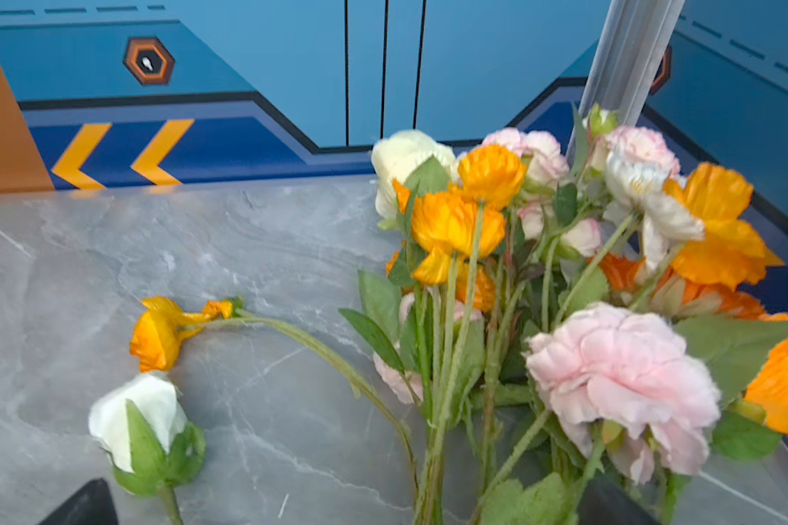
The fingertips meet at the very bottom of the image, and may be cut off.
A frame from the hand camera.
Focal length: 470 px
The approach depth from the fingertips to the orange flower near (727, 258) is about 15.7 centimetres.
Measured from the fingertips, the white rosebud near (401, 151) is 27.6 centimetres away.
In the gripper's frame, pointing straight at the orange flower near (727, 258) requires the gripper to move down.
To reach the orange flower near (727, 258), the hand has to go right.
